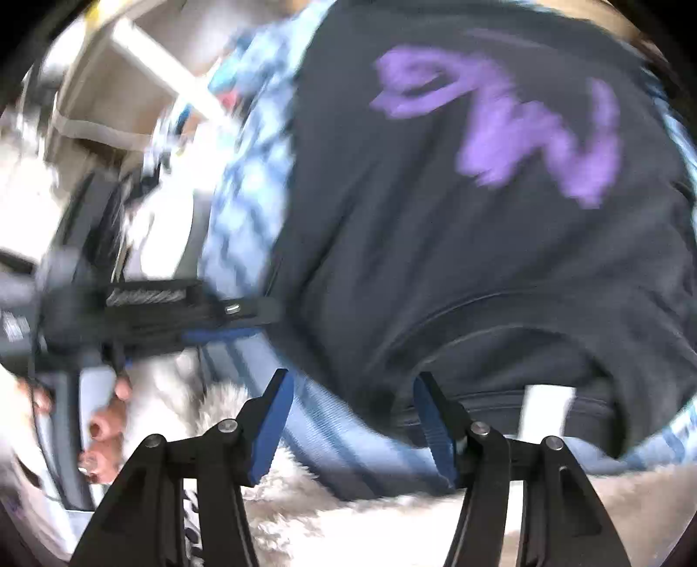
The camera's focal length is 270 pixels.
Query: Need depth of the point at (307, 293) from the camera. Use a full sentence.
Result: The range from the camera to the point at (307, 293) is 19.9 cm.
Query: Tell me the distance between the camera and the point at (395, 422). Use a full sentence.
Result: From the viewpoint of this photo, the point at (395, 422) is 15.6 cm away.
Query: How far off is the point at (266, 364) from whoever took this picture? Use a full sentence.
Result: The camera sees the point at (266, 364) at a depth of 21.1 cm.
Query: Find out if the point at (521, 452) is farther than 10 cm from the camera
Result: no
